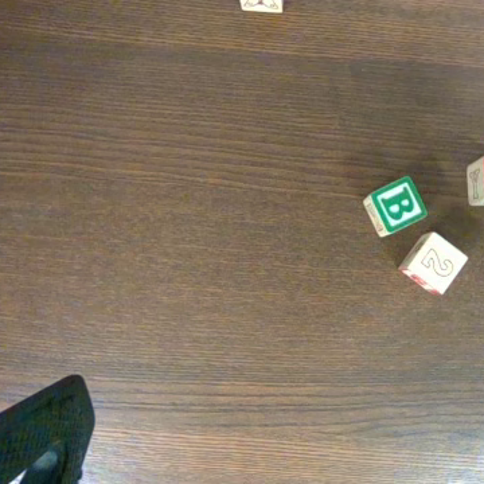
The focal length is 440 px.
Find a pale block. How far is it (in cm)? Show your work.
Pixel: (432, 266)
Edge pixels: (419, 283), (448, 242)
Span in the image = √((448 − 419)² + (283 − 242)²) = 50 px
Actual span ≈ 3.3 cm
Distance from the camera = focal length × actual span ÷ span in the image = 440 × 3.3 ÷ 50 = 29.0 cm
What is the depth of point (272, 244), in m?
0.317
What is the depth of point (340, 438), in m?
0.309
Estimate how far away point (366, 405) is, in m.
0.311
